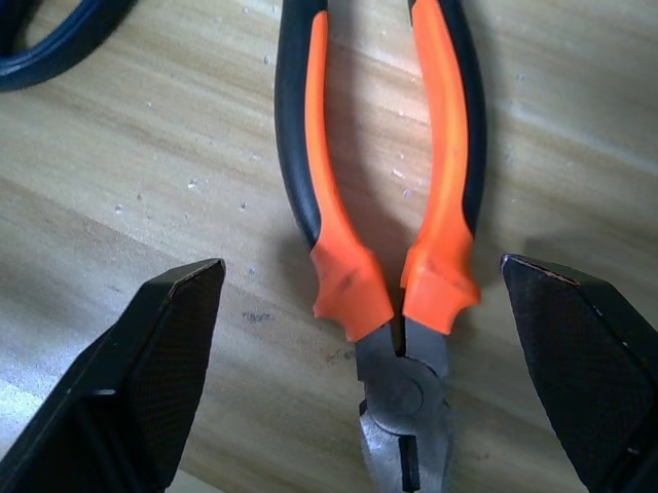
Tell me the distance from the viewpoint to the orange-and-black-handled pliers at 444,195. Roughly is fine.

4 inches

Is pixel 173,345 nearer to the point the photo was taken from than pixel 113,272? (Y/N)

Y

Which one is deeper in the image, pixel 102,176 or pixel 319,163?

Pixel 102,176

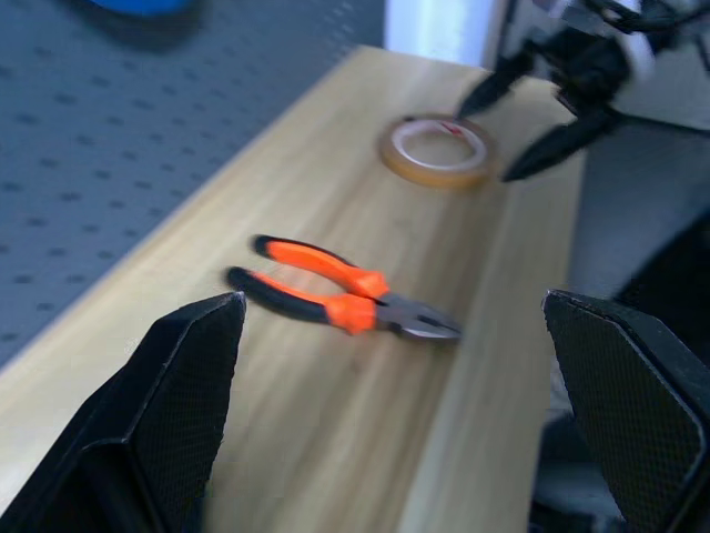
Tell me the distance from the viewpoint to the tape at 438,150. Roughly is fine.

16 inches

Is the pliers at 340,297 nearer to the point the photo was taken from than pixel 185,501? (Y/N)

N

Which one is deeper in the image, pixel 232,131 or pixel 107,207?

Pixel 232,131

